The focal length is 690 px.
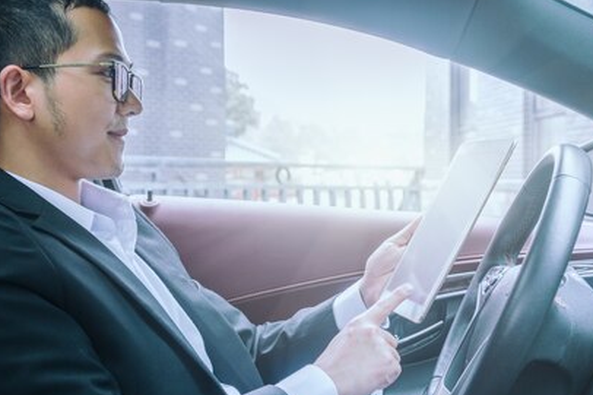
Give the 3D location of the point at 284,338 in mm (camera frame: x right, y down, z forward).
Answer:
(-26, 300, 1447)

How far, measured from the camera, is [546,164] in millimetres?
1064

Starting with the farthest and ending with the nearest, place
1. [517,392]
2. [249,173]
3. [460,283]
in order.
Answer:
1. [249,173]
2. [460,283]
3. [517,392]

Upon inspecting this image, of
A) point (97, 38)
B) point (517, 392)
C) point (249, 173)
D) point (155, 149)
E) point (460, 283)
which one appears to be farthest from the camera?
point (155, 149)

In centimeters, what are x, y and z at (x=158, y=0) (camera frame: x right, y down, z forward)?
(-31, -44, 156)

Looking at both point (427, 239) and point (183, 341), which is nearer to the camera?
point (183, 341)

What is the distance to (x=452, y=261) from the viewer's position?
1092 mm

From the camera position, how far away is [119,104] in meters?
1.15

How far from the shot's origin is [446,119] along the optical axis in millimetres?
8124

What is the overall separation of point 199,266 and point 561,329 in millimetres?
1261

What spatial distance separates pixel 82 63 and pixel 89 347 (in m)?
0.47

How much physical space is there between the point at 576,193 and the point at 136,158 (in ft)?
22.3

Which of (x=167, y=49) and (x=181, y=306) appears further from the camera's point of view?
(x=167, y=49)

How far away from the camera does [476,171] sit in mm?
1167

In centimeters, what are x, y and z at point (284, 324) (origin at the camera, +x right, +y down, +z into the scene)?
(-3, 28, 150)

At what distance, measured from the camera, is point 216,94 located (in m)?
8.86

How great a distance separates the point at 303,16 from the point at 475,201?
2.24 feet

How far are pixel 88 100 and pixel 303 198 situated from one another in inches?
184

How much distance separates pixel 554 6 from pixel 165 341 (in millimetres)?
963

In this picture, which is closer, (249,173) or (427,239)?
(427,239)

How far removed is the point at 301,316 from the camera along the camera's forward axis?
1.49 m

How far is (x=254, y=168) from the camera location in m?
7.02

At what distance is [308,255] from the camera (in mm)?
2015
